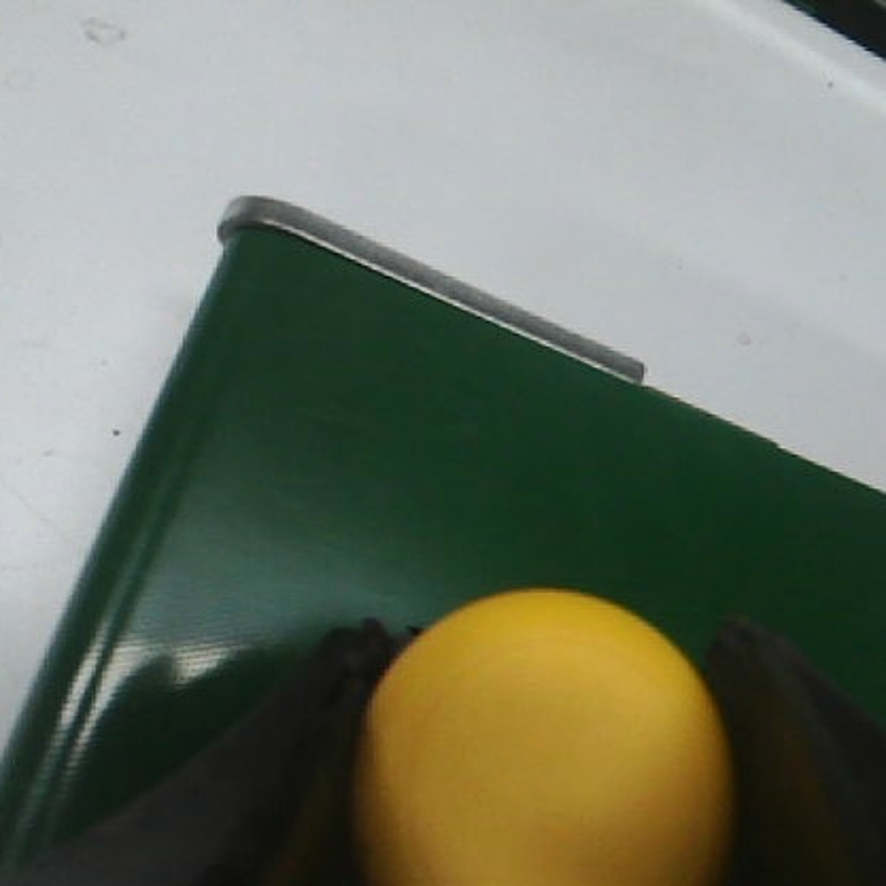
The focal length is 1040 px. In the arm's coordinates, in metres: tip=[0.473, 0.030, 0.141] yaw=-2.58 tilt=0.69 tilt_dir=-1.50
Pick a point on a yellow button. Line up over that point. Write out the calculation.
Yellow button: at (542, 759)
Where the gripper would land: (544, 764)
Error right in the image ≈ -0.005 m
Error up in the image ≈ 0.001 m
Image right, in the arm's axes = (cos(yaw), sin(yaw)) = (cos(-2.58), sin(-2.58)) = (-0.846, -0.533)
Image up, in the arm's axes = (-sin(yaw), cos(yaw)) = (0.533, -0.846)
Move = error right × image right + error up × image up = -0.005 × (-0.846, -0.533) + 0.001 × (0.533, -0.846) = (0.005, 0.002) m
New position = tip + move = (0.473, 0.030) + (0.005, 0.002) = (0.478, 0.032) m
Distance to move = √(0.005² + 0.002²) = 0.005 m
Lined up before the move (within 0.02 m)? 0.005 < 0.02, so yes
